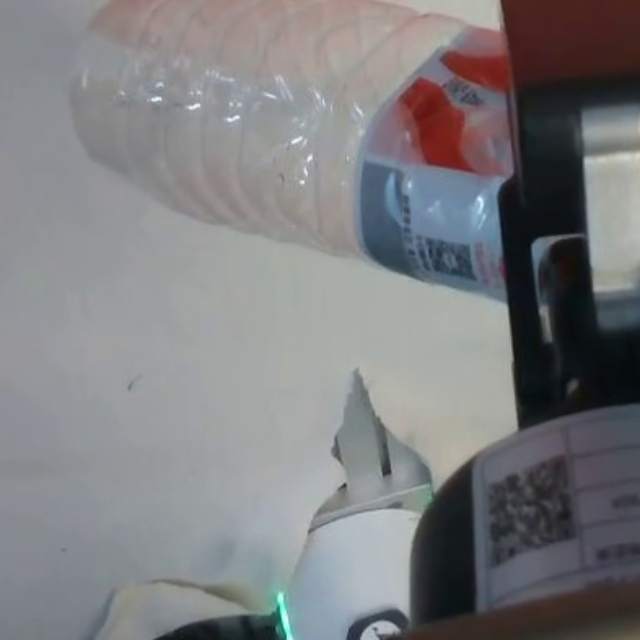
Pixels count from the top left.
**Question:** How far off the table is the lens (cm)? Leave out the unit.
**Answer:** 43.0

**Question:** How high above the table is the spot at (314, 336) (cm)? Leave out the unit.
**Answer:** 0.0

